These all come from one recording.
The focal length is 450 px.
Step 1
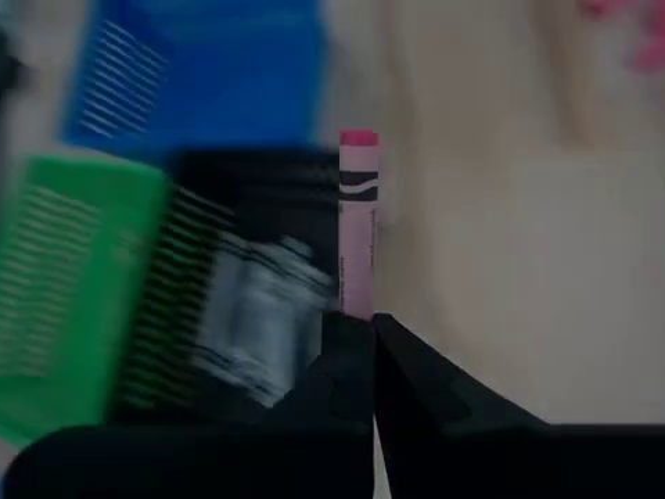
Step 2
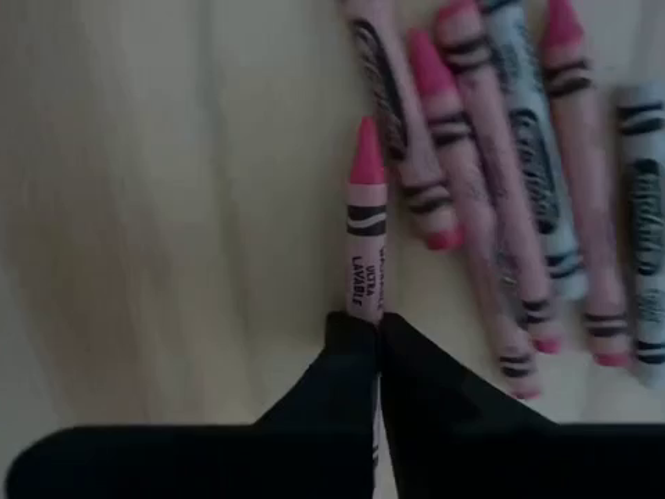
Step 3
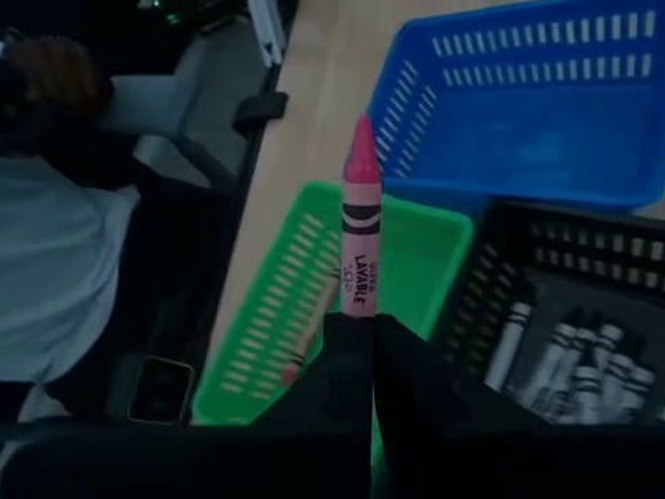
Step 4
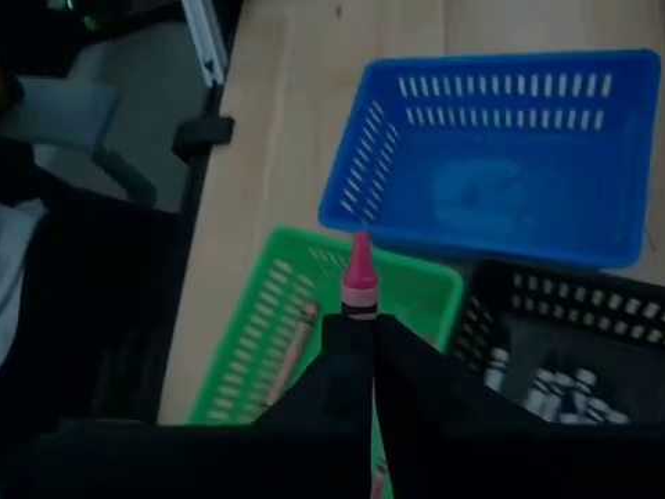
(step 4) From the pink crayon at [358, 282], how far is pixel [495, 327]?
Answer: roughly 16.7 cm
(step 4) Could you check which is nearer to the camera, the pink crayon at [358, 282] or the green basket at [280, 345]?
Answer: The pink crayon is in front.
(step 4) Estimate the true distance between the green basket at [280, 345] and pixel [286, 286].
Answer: It comes to 3.8 cm.
